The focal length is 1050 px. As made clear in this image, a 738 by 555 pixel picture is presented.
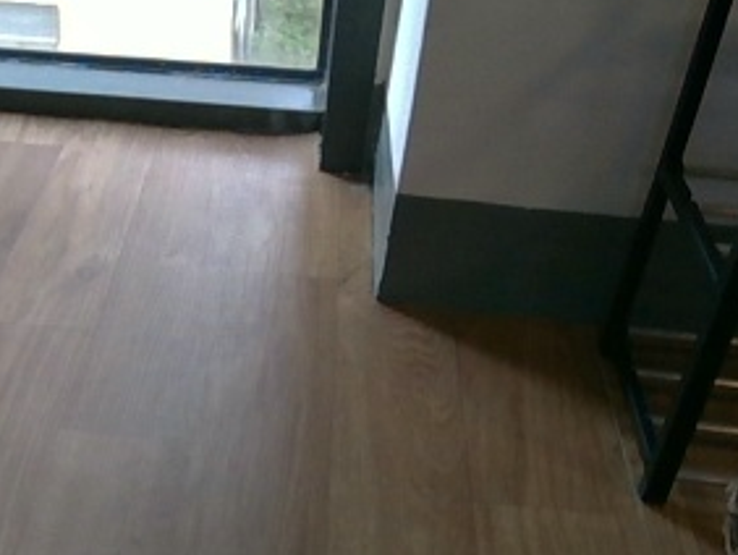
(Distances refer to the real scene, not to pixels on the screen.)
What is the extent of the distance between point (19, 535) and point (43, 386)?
0.508ft

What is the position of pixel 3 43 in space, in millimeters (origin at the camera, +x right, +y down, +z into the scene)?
(-497, -321, 1371)

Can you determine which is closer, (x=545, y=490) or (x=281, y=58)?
(x=545, y=490)

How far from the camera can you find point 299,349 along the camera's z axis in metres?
0.895

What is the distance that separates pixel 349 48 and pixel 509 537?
2.008 ft

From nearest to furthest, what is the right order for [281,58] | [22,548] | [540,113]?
[22,548], [540,113], [281,58]

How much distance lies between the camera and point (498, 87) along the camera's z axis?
85.5 centimetres

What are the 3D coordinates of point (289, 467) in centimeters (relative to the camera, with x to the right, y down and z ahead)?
(-6.0, 14.1, 77.8)

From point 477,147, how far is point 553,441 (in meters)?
0.246

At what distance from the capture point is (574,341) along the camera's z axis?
0.944 m

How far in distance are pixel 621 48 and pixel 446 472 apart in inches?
13.43

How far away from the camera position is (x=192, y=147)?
3.926 ft

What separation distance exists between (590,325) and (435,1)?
328 mm

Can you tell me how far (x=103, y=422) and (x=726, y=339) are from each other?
444 millimetres

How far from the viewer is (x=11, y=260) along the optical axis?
3.174 feet

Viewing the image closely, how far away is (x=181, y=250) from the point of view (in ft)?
3.312

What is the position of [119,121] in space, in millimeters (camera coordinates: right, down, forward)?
(-304, -190, 1248)

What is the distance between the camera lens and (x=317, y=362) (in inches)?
34.78

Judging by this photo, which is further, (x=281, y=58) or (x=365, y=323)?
(x=281, y=58)

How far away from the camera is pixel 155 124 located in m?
1.280

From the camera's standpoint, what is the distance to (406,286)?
978mm

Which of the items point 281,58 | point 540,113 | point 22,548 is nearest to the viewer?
point 22,548
